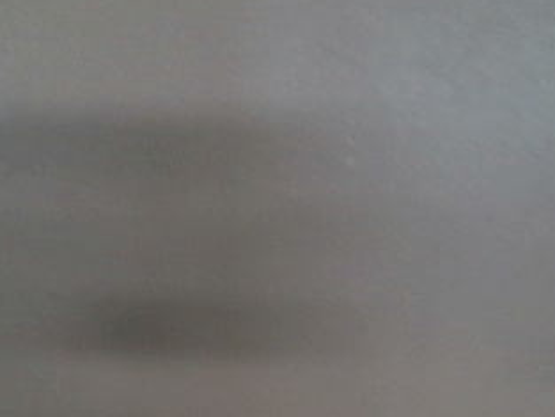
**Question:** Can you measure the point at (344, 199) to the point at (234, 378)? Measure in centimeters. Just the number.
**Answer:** 12

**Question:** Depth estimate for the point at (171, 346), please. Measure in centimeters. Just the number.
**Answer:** 37

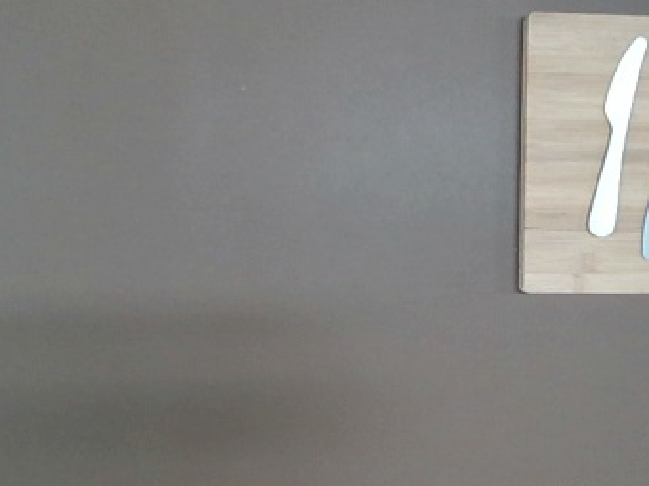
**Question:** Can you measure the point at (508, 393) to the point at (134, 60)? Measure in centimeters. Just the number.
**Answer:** 43

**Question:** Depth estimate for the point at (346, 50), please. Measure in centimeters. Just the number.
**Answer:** 63

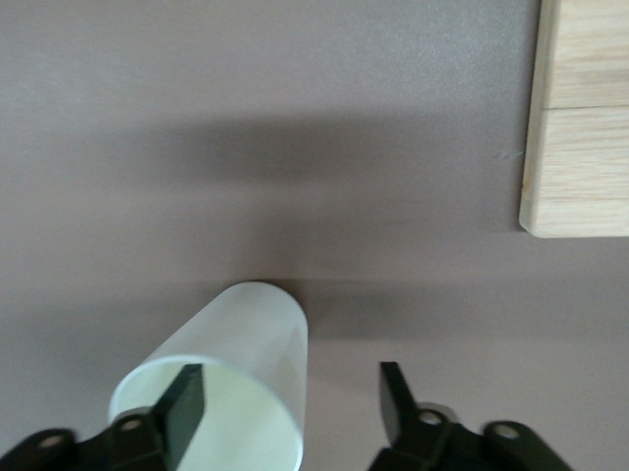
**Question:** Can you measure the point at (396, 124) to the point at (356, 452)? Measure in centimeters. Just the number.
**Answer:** 21

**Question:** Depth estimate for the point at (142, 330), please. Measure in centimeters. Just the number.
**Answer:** 23

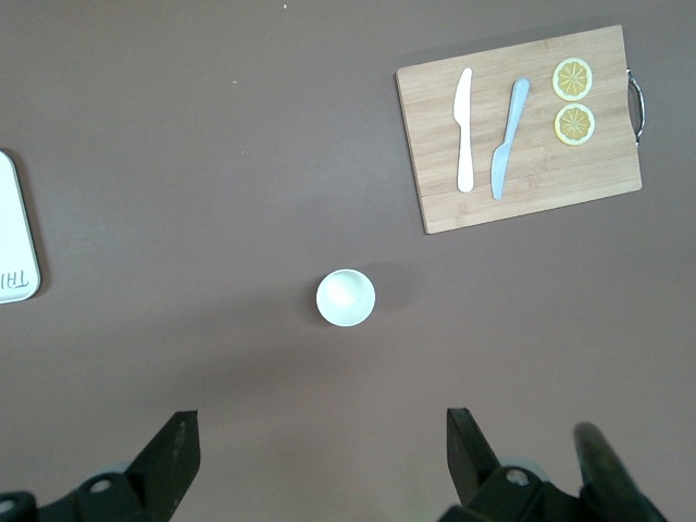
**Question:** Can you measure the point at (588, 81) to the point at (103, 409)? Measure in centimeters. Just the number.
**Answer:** 88

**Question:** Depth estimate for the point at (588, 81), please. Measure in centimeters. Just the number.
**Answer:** 61

